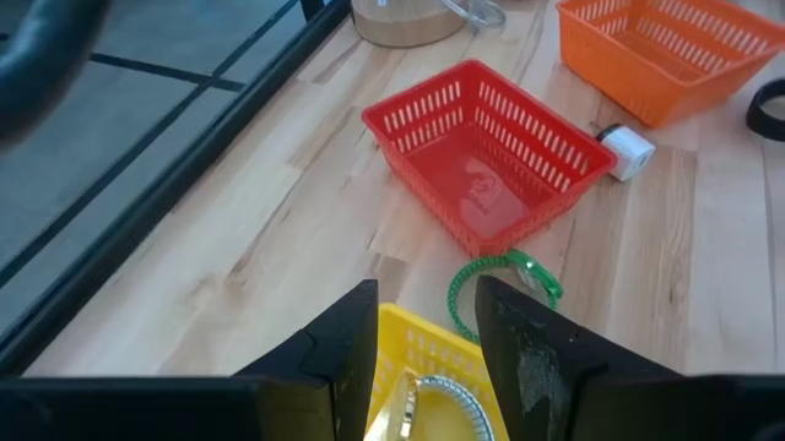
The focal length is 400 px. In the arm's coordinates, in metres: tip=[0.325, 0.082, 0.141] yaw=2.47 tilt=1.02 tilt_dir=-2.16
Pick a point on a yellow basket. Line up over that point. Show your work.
Yellow basket: pixel (421, 349)
Going straight down, the gripper lands at: (450, 417)
Error right in the picture: about -0.012 m
Error up in the picture: about 0.028 m
Picture right, in the arm's axes = (cos(yaw), sin(yaw)) = (cos(2.47), sin(2.47)) = (-0.783, 0.622)
Picture up, in the arm's axes = (-sin(yaw), cos(yaw)) = (-0.622, -0.783)
Move = error right * picture right + error up * picture up = -0.012 * (-0.783, 0.622) + 0.028 * (-0.622, -0.783) = (-0.008, -0.029) m
Target = tip + move = (0.325, 0.082) + (-0.008, -0.029) = (0.317, 0.053) m
Distance to move = sqrt((-0.008)^2 + (-0.029)^2) = 0.030 m
Lined up to begin with (within 0.02 m)? 0.030 >= 0.02, so no
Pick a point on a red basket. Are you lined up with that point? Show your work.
Red basket: pixel (497, 163)
Going straight down, the gripper lands at: (450, 417)
Error right in the picture: about 0.056 m
Error up in the picture: about 0.194 m
Picture right, in the arm's axes = (cos(yaw), sin(yaw)) = (cos(2.47), sin(2.47)) = (-0.783, 0.622)
Picture up, in the arm's axes = (-sin(yaw), cos(yaw)) = (-0.622, -0.783)
Move = error right * picture right + error up * picture up = 0.056 * (-0.783, 0.622) + 0.194 * (-0.622, -0.783) = (-0.165, -0.117) m
Target = tip + move = (0.325, 0.082) + (-0.165, -0.117) = (0.160, -0.035) m
Distance to move = sqrt((-0.165)^2 + (-0.117)^2) = 0.202 m
Lined up (within 0.02 m)? 0.202 >= 0.02, so no
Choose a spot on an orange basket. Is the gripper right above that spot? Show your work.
Orange basket: pixel (669, 54)
Going straight down, the gripper lands at: (450, 417)
Error right in the picture: about 0.238 m
Error up in the picture: about 0.313 m
Picture right, in the arm's axes = (cos(yaw), sin(yaw)) = (cos(2.47), sin(2.47)) = (-0.783, 0.622)
Picture up, in the arm's axes = (-sin(yaw), cos(yaw)) = (-0.622, -0.783)
Move = error right * picture right + error up * picture up = 0.238 * (-0.783, 0.622) + 0.313 * (-0.622, -0.783) = (-0.381, -0.097) m
Target = tip + move = (0.325, 0.082) + (-0.381, -0.097) = (-0.056, -0.015) m
Distance to move = sqrt((-0.381)^2 + (-0.097)^2) = 0.393 m
Lined up (within 0.02 m)? 0.393 >= 0.02, so no
